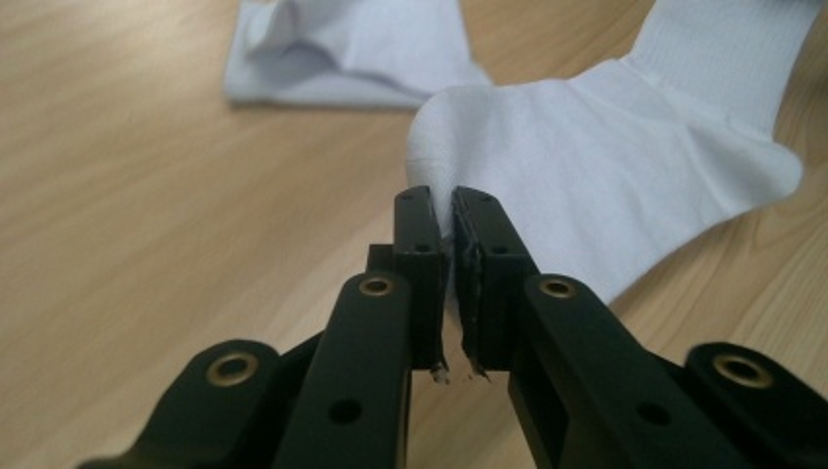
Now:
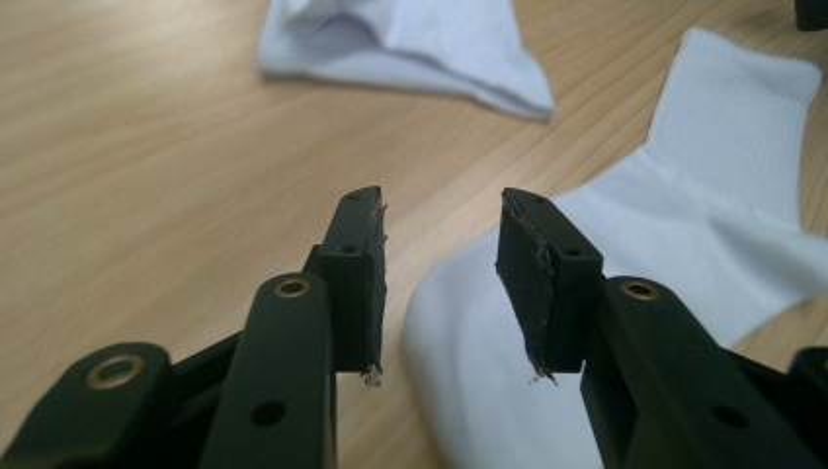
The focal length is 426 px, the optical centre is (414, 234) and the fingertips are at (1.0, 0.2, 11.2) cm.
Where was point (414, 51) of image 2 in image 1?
[370, 72]
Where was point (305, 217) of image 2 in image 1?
[273, 236]
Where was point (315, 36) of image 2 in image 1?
[276, 63]
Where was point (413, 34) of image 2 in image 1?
[368, 55]
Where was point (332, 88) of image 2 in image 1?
[295, 112]
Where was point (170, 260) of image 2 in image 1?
[151, 283]
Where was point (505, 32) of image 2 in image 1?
[456, 46]
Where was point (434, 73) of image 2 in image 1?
[389, 91]
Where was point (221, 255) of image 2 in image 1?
[196, 275]
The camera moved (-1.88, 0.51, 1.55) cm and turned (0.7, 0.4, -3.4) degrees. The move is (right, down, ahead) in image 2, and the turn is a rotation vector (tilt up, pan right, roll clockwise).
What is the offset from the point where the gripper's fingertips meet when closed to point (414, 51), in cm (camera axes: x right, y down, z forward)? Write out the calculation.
Match in image 1: (370, 72)
Lens distortion: small
Without the rotation = (370, 72) rotated by (-0.7, -0.4, 3.4) degrees = (377, 75)
Parallax in x = 377 − 414 = -37 px
Pixels from centre = 377 − 414 = -37 px
Depth = (focal length × move right − pixels from centre × move ahead) / parallax = (426 × (-1.88) − (-37) × 1.55) / (-37) = (-800.88 − (-57.35)) / (-37) = -743.53 / (-37) = 20.1 cm
Right of the camera = (x − centre x) × depth / focal length = (414 − 414) × 20.1 / 426 = 0.0 cm
Down from the camera = (y − centre y) × depth / focal length = (51 − 234) × 20.1 / 426 = -8.6 cm
Offset = (right, down, depth) − fingertips = (0.0, -8.6, 20.1) − (1.0, 0.2, 11.2) = (-1.0, -8.8, 8.9) cm
Would the fingertips close on that exact spot? no
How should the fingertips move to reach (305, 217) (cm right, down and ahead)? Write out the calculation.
Match in image 1: (273, 236)
Lens distortion: small
Without the rotation = (273, 236) rotated by (-0.7, -0.4, 3.4) degrees = (270, 233)
Parallax in x = 270 − 305 = -35 px
Pixels from centre = 270 − 414 = -144 px
Depth = (focal length × move right − pixels from centre × move ahead) / parallax = (426 × (-1.88) − (-144) × 1.55) / (-35) = (-800.88 − (-223.2)) / (-35) = -577.68 / (-35) = 16.5 cm
Right of the camera = (x − centre x) × depth / focal length = (305 − 414) × 16.5 / 426 = -4.2 cm
Down from the camera = (y − centre y) × depth / focal length = (217 − 234) × 16.5 / 426 = -0.7 cm
Offset = (right, down, depth) − fingertips = (-4.2, -0.7, 16.5) − (1.0, 0.2, 11.2) = (-5.2, -0.9, 5.3) cm
Would the fingertips close on that exact spot? no
